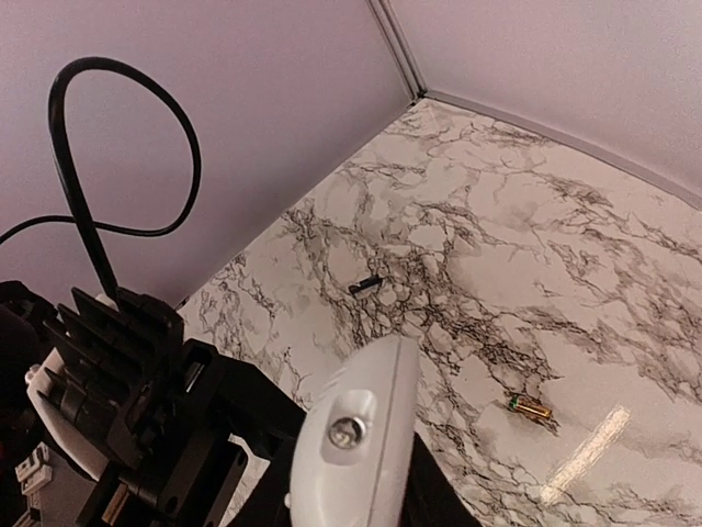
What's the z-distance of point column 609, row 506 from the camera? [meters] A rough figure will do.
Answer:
Approximately 0.22 m
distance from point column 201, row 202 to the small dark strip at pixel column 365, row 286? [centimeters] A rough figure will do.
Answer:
Approximately 36 cm
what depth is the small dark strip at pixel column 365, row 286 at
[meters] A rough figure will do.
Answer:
Approximately 0.49 m
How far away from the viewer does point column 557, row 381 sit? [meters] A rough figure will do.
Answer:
Approximately 0.31 m
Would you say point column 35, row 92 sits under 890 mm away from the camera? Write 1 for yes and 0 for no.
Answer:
1
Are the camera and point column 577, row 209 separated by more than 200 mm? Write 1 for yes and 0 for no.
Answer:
1
